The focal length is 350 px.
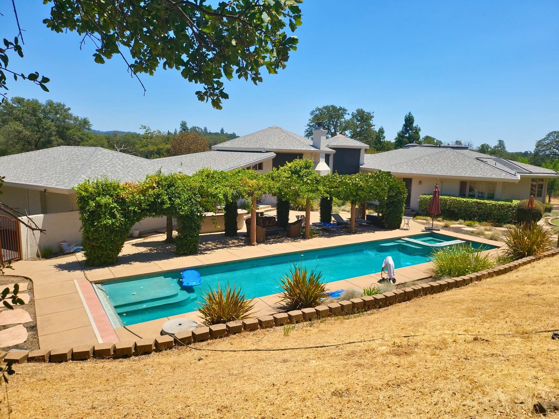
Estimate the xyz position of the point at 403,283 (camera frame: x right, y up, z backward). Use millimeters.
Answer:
(3893, -2334, -11180)

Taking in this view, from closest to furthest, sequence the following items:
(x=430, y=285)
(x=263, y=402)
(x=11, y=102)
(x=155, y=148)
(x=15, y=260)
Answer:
1. (x=263, y=402)
2. (x=430, y=285)
3. (x=15, y=260)
4. (x=11, y=102)
5. (x=155, y=148)

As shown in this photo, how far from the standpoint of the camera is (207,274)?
12.8 metres

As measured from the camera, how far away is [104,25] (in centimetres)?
541

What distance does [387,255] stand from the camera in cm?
1639

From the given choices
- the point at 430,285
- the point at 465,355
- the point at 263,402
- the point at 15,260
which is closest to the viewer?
the point at 263,402

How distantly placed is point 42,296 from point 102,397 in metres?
6.79

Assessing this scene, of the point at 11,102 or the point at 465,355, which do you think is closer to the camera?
the point at 465,355

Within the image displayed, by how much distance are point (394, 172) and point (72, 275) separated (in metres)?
22.6

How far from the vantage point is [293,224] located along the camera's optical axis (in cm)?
1828

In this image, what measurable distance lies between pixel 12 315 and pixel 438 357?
923 cm

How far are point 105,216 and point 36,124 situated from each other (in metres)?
42.2

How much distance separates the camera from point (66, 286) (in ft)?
34.2

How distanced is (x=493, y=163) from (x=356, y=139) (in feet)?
169

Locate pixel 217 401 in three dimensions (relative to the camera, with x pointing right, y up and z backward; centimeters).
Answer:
(-73, -224, -414)

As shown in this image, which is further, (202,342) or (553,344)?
(202,342)

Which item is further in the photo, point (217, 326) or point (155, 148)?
point (155, 148)

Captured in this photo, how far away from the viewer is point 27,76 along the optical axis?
3.04m

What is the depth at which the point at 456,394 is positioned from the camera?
3.91 metres

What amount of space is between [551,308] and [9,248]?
633 inches

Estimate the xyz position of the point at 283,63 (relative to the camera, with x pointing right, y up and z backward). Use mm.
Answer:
(46, 1831, -4441)

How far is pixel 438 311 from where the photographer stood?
7457mm

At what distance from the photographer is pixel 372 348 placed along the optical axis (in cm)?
562
